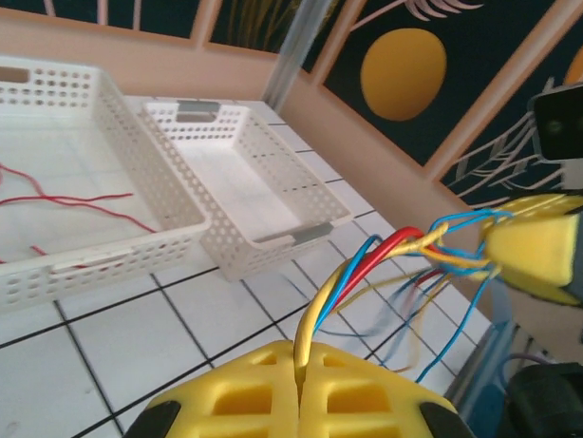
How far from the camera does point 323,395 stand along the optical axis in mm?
67

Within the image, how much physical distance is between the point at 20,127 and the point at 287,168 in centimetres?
38.4

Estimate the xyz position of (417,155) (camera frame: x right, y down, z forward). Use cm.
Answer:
(25.7, -13.0, 77.0)

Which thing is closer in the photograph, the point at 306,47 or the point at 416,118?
the point at 416,118

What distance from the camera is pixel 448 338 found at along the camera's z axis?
584 mm

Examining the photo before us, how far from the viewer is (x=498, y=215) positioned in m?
0.19

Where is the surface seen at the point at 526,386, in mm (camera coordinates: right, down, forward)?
(254, 181, 401)

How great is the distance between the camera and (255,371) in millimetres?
75

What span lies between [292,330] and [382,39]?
618 millimetres

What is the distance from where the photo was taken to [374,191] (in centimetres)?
84.2

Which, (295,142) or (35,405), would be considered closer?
(35,405)

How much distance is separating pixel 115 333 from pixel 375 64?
70.2 cm

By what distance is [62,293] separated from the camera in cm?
35.5

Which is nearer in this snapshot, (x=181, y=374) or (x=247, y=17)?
(x=181, y=374)

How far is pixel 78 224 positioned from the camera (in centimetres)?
42.9

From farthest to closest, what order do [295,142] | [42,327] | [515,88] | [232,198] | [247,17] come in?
[295,142] > [247,17] > [515,88] > [232,198] > [42,327]

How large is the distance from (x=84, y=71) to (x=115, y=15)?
0.12 meters

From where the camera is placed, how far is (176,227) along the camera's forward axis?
1.517ft

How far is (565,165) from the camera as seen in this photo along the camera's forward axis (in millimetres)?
233

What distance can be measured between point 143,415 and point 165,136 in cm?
47.6

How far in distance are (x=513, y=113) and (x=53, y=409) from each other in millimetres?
754

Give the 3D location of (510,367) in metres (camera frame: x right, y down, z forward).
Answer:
(0.355, 0.240, 0.601)

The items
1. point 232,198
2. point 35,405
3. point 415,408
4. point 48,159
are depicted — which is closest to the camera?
point 415,408
